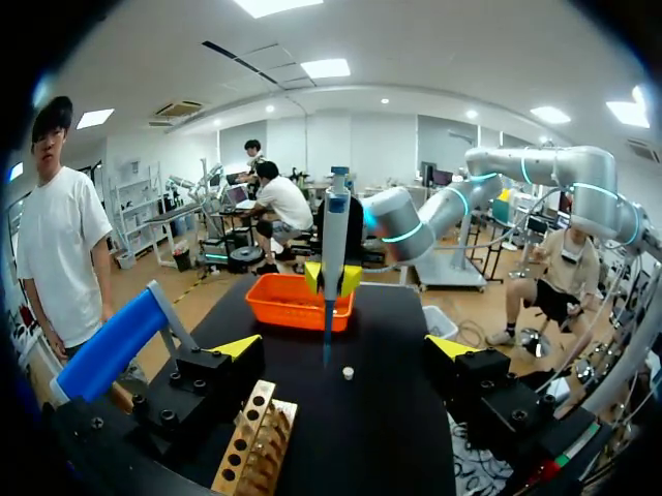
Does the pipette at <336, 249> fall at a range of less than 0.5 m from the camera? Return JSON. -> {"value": true}
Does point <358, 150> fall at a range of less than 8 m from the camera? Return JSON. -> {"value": true}
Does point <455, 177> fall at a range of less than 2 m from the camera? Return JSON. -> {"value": false}
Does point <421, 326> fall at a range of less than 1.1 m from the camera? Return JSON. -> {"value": true}
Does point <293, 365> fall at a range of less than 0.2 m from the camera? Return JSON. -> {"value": false}
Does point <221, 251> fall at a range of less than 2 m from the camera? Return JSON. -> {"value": false}
